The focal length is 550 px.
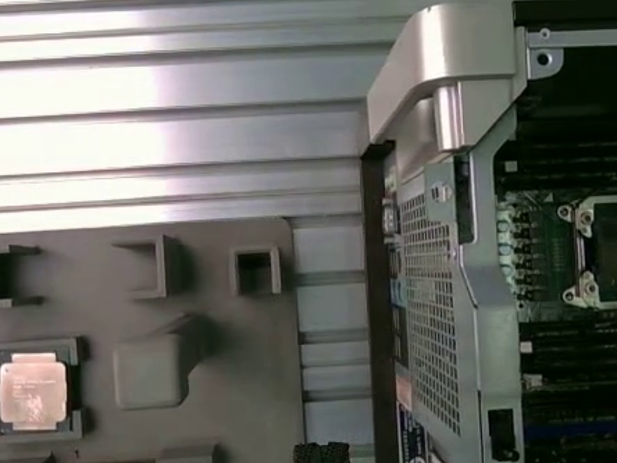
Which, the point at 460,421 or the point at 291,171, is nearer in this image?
the point at 460,421

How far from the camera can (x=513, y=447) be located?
8.26 inches

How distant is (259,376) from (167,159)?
161 mm

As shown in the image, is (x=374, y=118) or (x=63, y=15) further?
(x=63, y=15)

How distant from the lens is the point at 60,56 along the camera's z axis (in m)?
0.379

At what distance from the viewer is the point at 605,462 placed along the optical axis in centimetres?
30.6

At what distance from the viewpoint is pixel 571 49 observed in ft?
0.736

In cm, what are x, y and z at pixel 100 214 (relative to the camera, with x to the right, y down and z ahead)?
(-14.3, -1.1, 37.3)

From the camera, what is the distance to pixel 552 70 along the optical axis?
0.222 metres

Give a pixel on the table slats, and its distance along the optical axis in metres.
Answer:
(122,92), 0.379 metres

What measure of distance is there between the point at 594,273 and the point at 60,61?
389mm

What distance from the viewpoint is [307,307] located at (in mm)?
377

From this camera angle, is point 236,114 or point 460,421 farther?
point 236,114

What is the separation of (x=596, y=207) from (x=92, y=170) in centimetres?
34.1

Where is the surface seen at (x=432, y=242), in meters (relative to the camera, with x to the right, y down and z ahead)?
(0.059, 0.005, 0.265)

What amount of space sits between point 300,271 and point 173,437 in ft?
0.461

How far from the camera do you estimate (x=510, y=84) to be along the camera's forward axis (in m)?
0.221

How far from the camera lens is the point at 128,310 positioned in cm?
36.4
